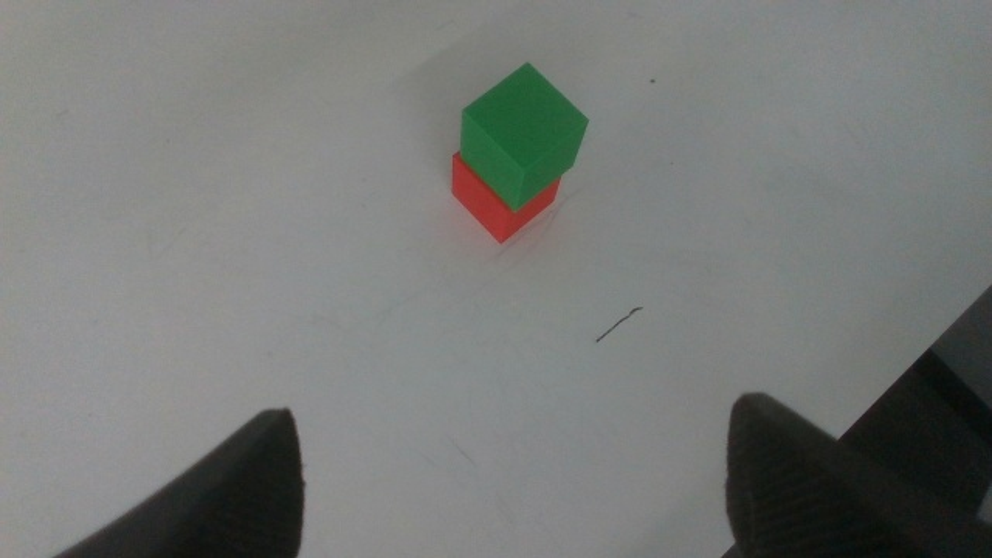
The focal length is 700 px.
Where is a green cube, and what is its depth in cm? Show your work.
Position in the image: (521, 121)
Edges: (479, 175), (561, 96)
Apparent size = sqrt((561 - 479)^2 + (175 - 96)^2) = 114 px
Physical size ≈ 6.2 cm
Depth = focal length * physical size / apparent size = 700 * 6.2 / 114 = 38.1 cm
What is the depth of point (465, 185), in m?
0.42
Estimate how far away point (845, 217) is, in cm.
47.6
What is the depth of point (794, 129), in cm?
50.0
